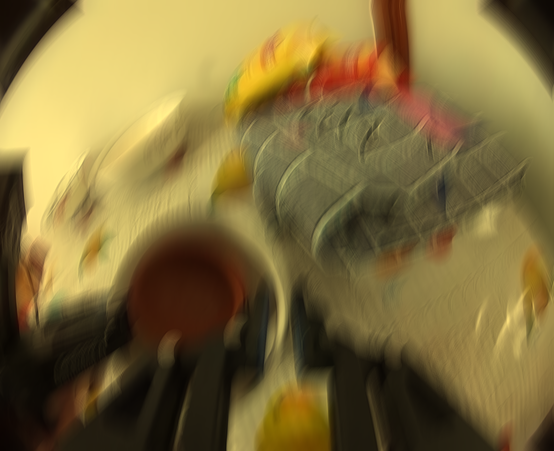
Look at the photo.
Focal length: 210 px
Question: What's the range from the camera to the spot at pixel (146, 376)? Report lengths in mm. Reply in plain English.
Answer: It's 50mm away.

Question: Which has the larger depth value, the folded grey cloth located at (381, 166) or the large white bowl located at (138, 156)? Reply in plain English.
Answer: The large white bowl is more distant.

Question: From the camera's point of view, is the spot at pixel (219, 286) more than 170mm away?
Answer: no

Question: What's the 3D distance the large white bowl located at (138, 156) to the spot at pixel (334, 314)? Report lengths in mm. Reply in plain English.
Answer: Close to 270mm.

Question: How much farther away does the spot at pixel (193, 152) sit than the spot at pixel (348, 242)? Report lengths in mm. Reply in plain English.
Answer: It's 153mm farther away.

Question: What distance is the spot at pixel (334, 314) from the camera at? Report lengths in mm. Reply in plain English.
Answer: Roughly 132mm.

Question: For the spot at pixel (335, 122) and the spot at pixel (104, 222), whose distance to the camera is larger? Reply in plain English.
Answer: The spot at pixel (104, 222) is the more distant one.

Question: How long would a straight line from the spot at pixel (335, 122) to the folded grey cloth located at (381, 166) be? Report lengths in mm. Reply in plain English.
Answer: Approximately 66mm.

